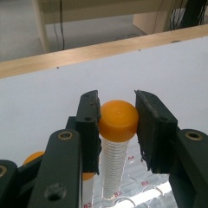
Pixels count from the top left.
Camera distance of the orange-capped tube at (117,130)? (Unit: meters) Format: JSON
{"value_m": 0.09}
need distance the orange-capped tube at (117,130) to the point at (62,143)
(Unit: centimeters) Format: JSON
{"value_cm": 4}
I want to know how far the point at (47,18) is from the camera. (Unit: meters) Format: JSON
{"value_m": 1.39}
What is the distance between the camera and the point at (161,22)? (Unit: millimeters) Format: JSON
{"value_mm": 1735}
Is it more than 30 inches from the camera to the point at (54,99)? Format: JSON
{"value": false}
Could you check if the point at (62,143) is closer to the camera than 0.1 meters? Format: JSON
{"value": true}
